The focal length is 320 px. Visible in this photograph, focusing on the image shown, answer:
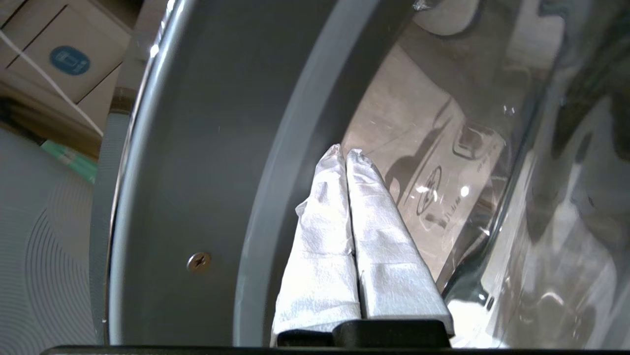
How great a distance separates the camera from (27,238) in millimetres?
1000

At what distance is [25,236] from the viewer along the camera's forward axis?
100.0 cm

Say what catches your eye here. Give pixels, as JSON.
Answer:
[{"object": "open washer door", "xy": [197, 162]}]
